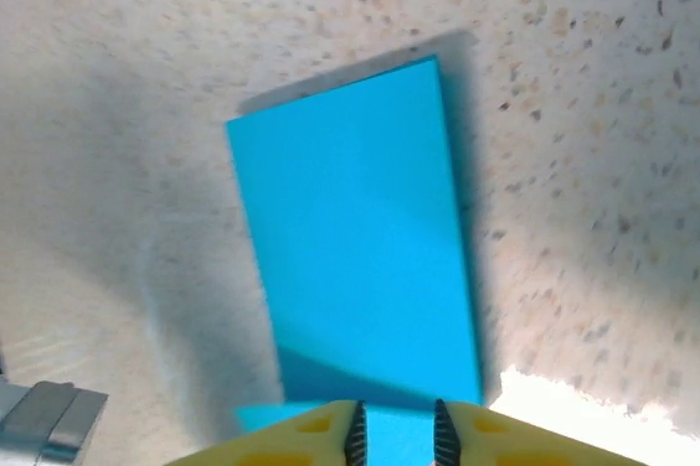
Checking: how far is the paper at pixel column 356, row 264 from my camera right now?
0.152 m
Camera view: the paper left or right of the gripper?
Left
